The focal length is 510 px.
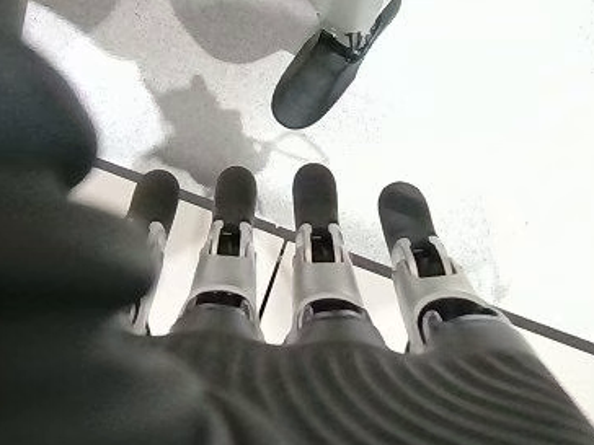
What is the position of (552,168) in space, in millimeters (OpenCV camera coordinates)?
(260, -59, 566)

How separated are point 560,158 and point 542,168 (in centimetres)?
1.9

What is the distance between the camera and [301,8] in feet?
1.752

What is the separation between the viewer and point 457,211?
57.9 cm

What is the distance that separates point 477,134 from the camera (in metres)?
0.557

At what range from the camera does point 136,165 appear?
575 mm

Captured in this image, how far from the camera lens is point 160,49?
552 millimetres

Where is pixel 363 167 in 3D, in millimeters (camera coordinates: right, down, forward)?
(71, -62, 568)

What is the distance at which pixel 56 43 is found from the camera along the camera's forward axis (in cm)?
55.6

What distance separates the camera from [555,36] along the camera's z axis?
20.77 inches

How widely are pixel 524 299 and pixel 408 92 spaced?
10.10 inches

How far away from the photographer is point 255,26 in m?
0.541

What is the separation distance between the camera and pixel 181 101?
1.843ft

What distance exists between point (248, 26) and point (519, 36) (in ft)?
0.900

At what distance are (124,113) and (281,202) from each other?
8.29 inches

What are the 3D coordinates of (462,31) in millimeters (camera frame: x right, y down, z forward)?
(166, -196, 528)
